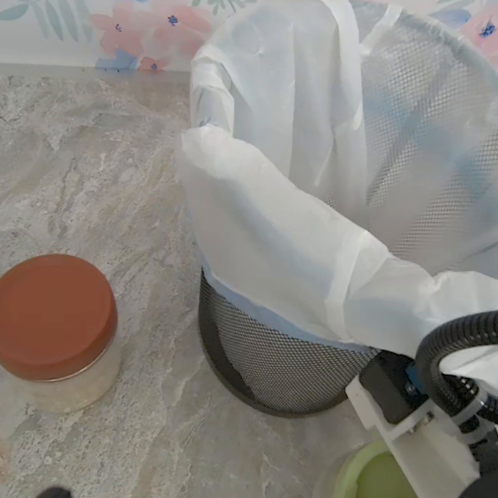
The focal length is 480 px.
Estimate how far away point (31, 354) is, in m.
0.312
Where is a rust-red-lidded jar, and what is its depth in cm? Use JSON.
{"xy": [50, 321], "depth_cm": 32.5}
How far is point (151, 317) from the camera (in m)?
0.461
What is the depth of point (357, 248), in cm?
22.0
